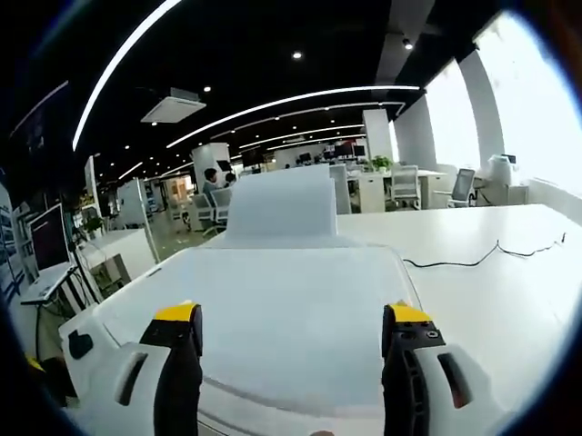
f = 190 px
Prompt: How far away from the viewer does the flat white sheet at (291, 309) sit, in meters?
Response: 0.165 m.

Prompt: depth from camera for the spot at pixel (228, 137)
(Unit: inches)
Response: 196.7 in.

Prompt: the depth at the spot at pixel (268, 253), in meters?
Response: 0.295 m.

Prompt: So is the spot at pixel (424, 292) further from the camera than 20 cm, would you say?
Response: Yes.

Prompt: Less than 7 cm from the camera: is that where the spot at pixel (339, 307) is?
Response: No.

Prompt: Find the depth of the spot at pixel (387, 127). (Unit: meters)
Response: 4.520 m.

